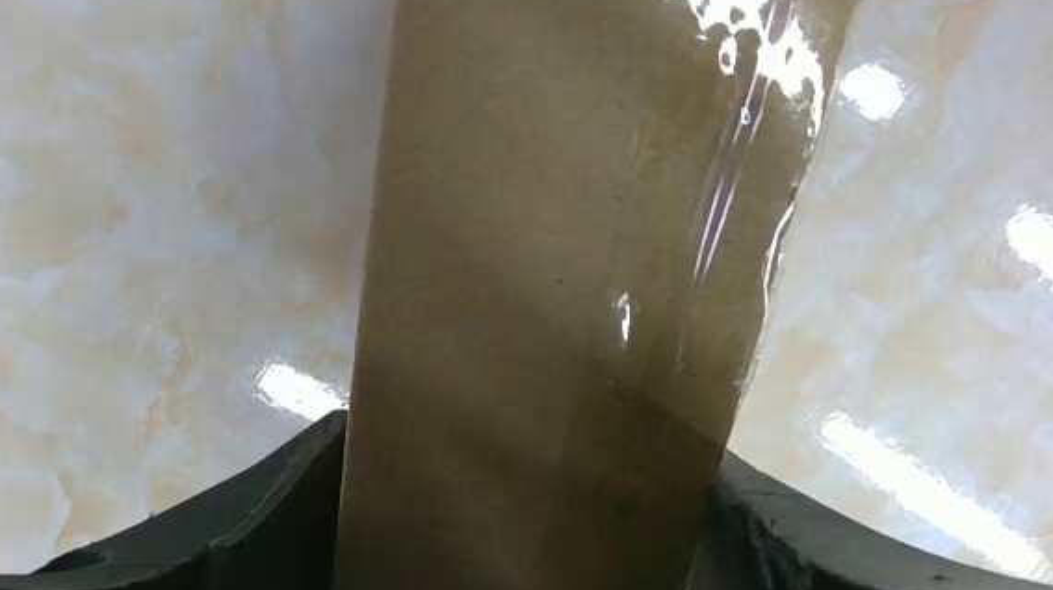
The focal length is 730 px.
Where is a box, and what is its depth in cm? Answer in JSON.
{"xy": [613, 67], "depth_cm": 7.9}
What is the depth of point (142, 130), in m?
0.166
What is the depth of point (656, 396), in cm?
9.2
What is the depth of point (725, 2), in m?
0.077
